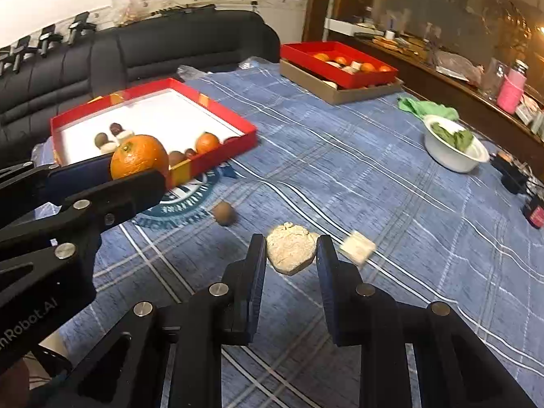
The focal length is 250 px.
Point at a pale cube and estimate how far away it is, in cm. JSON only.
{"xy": [359, 245], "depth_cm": 22.2}
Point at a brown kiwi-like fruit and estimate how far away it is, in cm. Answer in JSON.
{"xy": [224, 213], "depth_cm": 23.6}
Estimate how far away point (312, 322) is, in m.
0.182
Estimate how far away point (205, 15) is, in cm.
109.6
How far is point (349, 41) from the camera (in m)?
1.029
